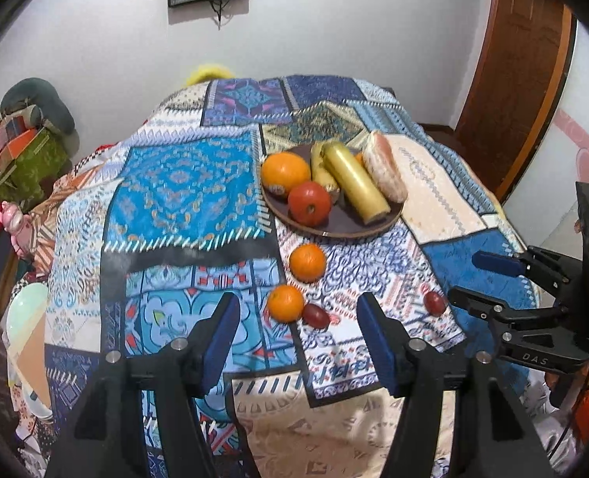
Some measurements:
Prompt: Tell me how far into the scene the spot at pixel (x=127, y=185) sits, measured from the camera. Answer in mm. Number only.
Response: 273

Prompt: What is the distance between the camera and the spot at pixel (x=362, y=126)? Answer in mm. Number only.
Response: 475

Prompt: From where the camera is, is the spot at pixel (x=419, y=108) the more distant one compared to the spot at pixel (x=505, y=241)? Reply YES or NO.
Response: YES

Prompt: Is the spot at pixel (x=148, y=363) more remote from the camera than the spot at pixel (x=458, y=188)? Reply YES or NO.
Response: NO

Prompt: depth of the spot at pixel (x=189, y=44)
Answer in mm. Number only.
Response: 837

Prompt: Measure how far the spot at pixel (x=362, y=126) and the spot at pixel (x=189, y=44) are from each other. Answer in mm. Number only.
Response: 1081

